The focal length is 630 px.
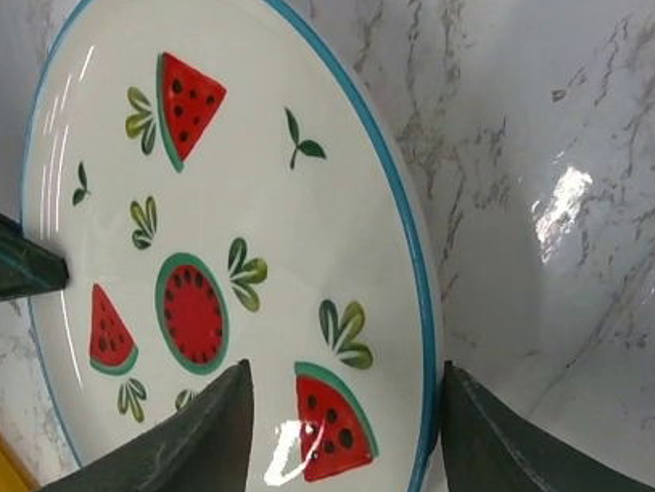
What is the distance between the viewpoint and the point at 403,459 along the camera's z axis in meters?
0.16

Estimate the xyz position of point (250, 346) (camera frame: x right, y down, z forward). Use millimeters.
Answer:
(-24, 32, 199)

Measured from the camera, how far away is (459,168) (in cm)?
15.4

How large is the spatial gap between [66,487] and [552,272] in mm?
107

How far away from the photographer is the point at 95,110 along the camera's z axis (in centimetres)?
23.3

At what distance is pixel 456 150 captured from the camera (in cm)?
15.4

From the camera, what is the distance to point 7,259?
0.26 metres

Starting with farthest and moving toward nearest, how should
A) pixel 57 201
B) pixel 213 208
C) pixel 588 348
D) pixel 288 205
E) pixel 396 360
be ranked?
pixel 57 201
pixel 213 208
pixel 288 205
pixel 396 360
pixel 588 348

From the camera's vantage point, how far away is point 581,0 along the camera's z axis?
132mm

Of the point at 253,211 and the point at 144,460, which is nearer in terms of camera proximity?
the point at 144,460

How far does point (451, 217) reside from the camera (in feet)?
0.52

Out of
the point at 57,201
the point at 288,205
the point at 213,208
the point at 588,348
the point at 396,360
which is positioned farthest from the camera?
the point at 57,201

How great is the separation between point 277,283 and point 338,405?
40 millimetres

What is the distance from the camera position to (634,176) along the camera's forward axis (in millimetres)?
128

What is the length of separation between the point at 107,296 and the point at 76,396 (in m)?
0.05

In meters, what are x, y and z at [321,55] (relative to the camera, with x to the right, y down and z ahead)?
(-0.001, -0.046, 0.158)

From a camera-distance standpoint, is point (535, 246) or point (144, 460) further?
point (535, 246)

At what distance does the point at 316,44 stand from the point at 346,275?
0.194 ft

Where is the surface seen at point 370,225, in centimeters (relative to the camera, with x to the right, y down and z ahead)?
(1.1, -0.5, 16.2)

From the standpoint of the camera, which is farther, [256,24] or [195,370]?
[195,370]

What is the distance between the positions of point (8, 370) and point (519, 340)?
0.30 m

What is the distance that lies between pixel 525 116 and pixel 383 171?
0.117ft

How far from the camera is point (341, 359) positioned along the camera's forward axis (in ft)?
0.57
